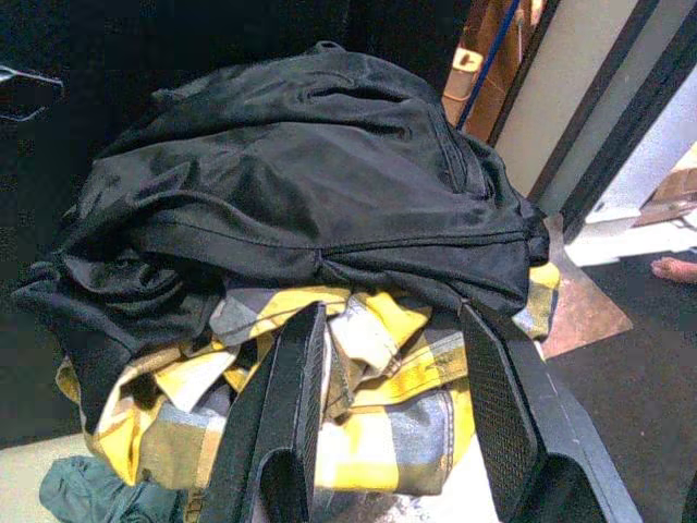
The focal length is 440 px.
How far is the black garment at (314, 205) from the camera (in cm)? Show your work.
Real size ~ 28.7 cm
Opposite edges: (26, 286), (495, 155)
Size in the image = sqrt((495 - 26)**2 + (286 - 155)**2) = 487 px
Distance = focal length * real size / size in the image = 440 * 28.7 / 487 = 25.9 cm
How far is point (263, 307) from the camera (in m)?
0.224
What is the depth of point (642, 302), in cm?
101.6
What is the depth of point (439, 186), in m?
0.256
